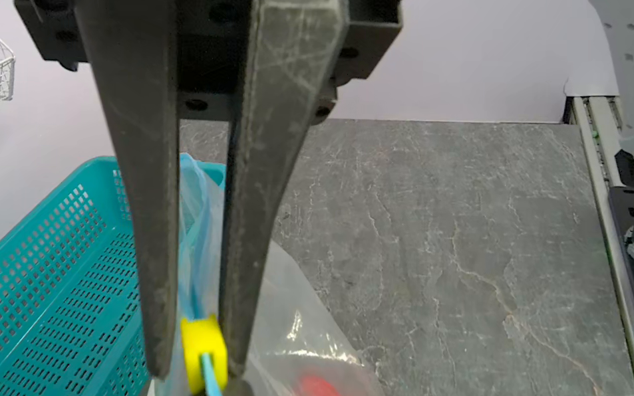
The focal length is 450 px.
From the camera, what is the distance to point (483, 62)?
778 mm

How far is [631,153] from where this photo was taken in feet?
1.50

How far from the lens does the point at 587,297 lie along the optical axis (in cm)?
51.9

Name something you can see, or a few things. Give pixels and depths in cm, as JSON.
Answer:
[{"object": "teal basket", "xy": [42, 289], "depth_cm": 54.2}, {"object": "yellow slider", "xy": [202, 350], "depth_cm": 8.9}]

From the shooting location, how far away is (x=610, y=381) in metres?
0.46

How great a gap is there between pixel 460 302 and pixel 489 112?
404 millimetres

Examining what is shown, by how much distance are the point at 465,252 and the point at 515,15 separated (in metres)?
0.37

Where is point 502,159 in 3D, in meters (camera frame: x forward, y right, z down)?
(0.697, 0.245, -0.054)

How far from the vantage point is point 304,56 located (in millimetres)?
92

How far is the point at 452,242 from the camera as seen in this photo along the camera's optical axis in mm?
587

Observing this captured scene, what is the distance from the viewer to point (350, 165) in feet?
2.38

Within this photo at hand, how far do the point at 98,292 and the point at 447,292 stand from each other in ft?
1.39

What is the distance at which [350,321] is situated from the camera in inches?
20.17

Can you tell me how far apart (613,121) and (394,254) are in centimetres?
38.8

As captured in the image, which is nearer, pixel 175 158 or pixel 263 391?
pixel 175 158

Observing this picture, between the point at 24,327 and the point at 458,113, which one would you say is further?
the point at 458,113

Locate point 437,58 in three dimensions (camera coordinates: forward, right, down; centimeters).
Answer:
(78.5, 18.7, -21.7)

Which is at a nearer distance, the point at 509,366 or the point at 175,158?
the point at 175,158
